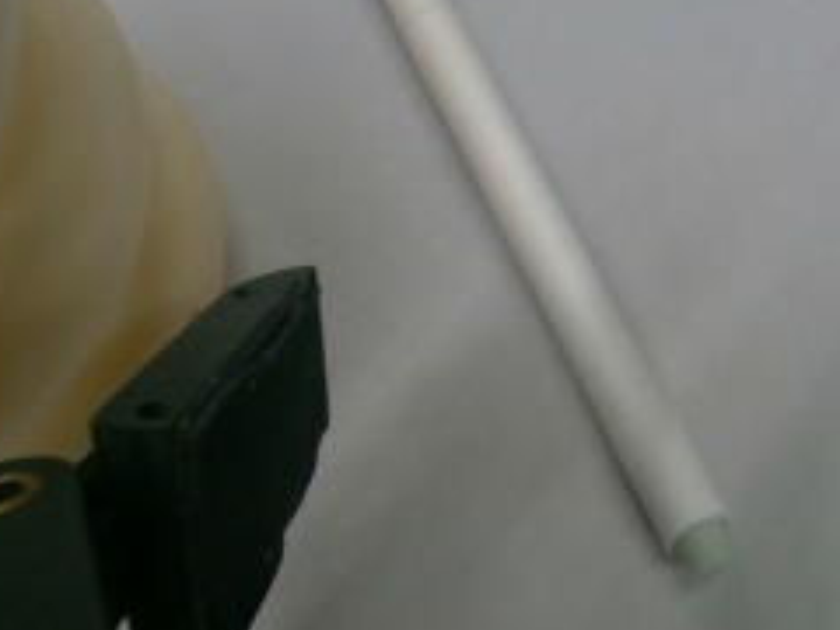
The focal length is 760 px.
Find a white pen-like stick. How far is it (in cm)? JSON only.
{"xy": [652, 449], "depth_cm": 13.0}
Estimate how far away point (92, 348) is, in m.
0.100
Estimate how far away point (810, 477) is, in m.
0.141
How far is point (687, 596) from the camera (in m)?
0.133
